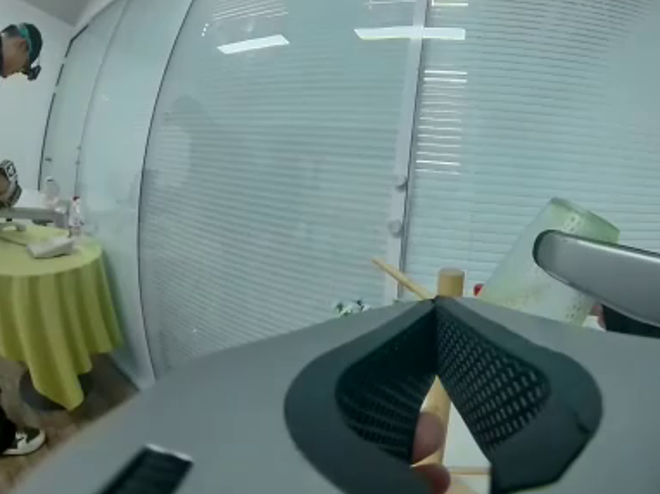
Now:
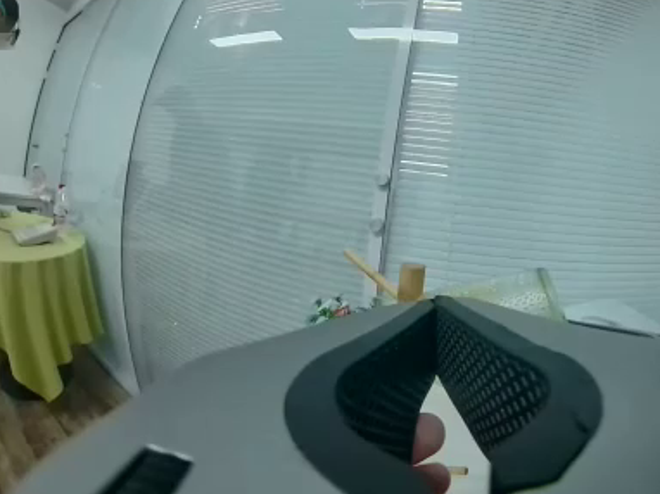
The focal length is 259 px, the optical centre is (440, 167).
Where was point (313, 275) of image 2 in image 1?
[331, 278]
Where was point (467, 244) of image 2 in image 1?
[486, 242]
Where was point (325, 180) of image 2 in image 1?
[340, 183]
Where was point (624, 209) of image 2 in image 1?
[643, 202]
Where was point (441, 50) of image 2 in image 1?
[450, 47]
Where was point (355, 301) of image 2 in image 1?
[375, 303]
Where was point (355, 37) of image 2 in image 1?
[361, 37]
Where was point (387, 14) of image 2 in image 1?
[396, 13]
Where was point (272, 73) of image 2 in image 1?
[281, 77]
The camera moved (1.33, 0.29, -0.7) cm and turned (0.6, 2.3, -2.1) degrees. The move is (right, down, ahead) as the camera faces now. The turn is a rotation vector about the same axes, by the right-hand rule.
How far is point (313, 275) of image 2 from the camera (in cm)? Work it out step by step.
In image 1: (331, 278)
Lens distortion: too large to triangulate
Depth ≈ 59.7 cm
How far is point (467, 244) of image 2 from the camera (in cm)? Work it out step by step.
In image 1: (486, 242)
Lens distortion: small
With the camera's turn undone = (486, 242) rotated by (-0.6, -2.3, 2.1) degrees = (473, 246)
Disparity in x = 473 - 467 = 6 px, too small to triangulate
Depth ≈ 60.1 cm
